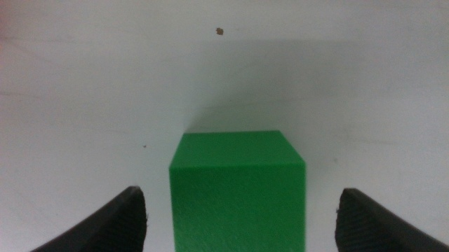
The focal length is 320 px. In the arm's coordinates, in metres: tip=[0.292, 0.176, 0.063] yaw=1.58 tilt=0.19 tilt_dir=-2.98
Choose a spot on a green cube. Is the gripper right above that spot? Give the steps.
Green cube: pixel (237, 189)
Going straight down, the gripper lands at: (242, 208)
Gap right in the picture ~ -0.002 m
Gap up in the picture ~ 0.007 m
Picture right, in the arm's axes = (cos(yaw), sin(yaw)) = (cos(1.58), sin(1.58)) = (-0.009, 1.000)
Picture up, in the arm's axes = (-sin(yaw), cos(yaw)) = (-1.000, -0.009)
Move = gap right * picture right + gap up * picture up = -0.002 * (-0.009, 1.000) + 0.007 * (-1.000, -0.009) = (-0.007, -0.002) m
New position = tip + move = (0.292, 0.176) + (-0.007, -0.002) = (0.285, 0.174) m
Length of the move = sqrt((-0.007)**2 + (-0.002)**2) = 0.007 m
Lined up (within 0.02 m)? 0.007 < 0.02, so yes
